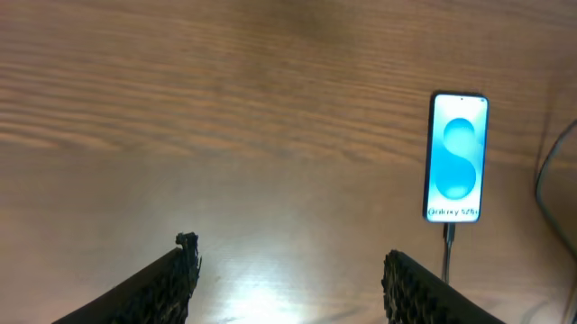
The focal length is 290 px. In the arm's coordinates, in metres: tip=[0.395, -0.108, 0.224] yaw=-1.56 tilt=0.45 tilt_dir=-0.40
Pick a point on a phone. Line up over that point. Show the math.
Phone: at (460, 108)
Spot straight below the gripper: (248, 182)
Gap right in the image ≈ 0.254 m
Gap up in the image ≈ 0.090 m
Image right, in the arm's axes = (cos(yaw), sin(yaw)) = (cos(-1.56), sin(-1.56)) = (0.011, -1.000)
Image up, in the arm's axes = (-sin(yaw), cos(yaw)) = (1.000, 0.011)
Move = gap right × image right + gap up × image up = 0.254 × (0.011, -1.000) + 0.090 × (1.000, 0.011) = (0.093, -0.253) m
Target = tip + move = (0.395, -0.108) + (0.093, -0.253) = (0.488, -0.361) m
Length of the move = √(0.093² + (-0.253)²) = 0.270 m
Lined up already (within 0.02 m)? 0.270 ≥ 0.02, so no
